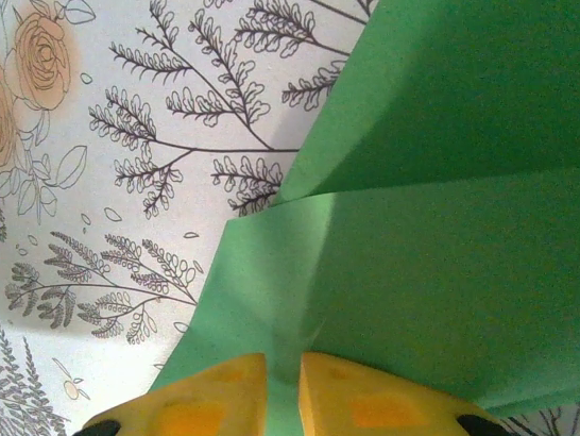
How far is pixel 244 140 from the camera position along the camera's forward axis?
87mm

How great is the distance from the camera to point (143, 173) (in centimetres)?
10.5

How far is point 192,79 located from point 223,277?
1.77 inches

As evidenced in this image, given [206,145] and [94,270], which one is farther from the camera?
[94,270]

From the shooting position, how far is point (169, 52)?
0.091m

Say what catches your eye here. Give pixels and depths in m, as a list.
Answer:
- green sheet [449, 257]: 0.067 m

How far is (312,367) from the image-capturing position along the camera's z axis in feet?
0.267

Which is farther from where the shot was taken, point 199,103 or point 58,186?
point 58,186

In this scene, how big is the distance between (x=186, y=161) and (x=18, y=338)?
0.416 feet

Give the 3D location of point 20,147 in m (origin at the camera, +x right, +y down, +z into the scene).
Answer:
(-0.087, -0.023, 0.131)

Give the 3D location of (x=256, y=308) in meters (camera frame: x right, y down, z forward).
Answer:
(-0.007, 0.020, 0.092)

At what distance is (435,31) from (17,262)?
158 millimetres

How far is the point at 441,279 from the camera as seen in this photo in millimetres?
68

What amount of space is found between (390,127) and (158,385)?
10.0 centimetres

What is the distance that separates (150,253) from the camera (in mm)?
111

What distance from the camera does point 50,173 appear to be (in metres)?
0.126

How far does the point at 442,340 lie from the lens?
7.1cm
